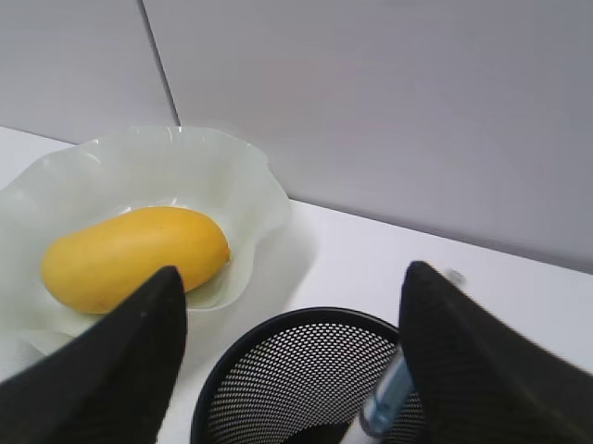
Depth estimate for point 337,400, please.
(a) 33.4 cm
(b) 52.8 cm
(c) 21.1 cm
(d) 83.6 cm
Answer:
c
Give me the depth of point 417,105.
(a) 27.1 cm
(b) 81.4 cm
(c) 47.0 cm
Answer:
a
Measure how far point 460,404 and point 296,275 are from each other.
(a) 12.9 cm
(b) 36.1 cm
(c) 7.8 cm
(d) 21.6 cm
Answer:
d
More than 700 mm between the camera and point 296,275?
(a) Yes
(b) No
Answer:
b
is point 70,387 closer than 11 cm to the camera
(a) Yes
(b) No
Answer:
a
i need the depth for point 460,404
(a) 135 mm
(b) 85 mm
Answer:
b
